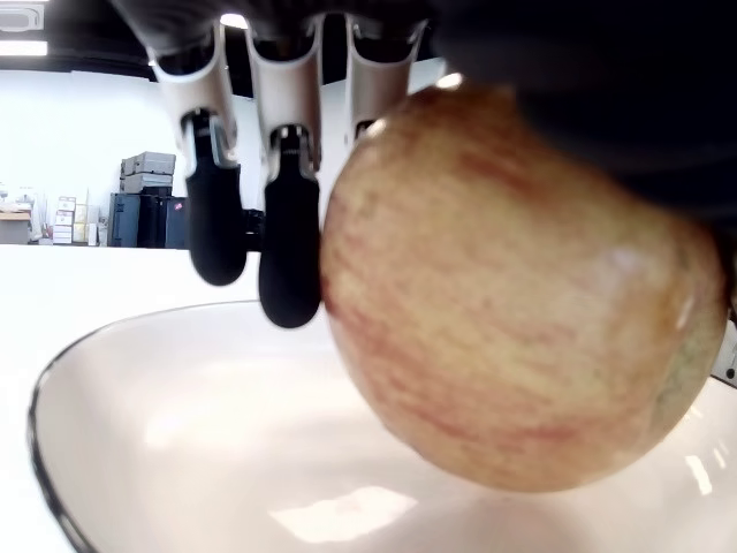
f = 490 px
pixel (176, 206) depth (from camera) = 178 inches
